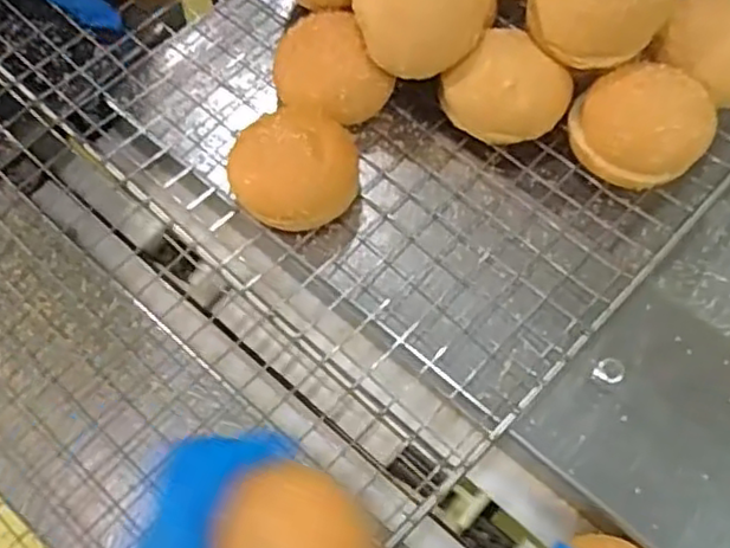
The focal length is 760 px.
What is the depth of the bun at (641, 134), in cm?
54.1
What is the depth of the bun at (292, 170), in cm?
53.4
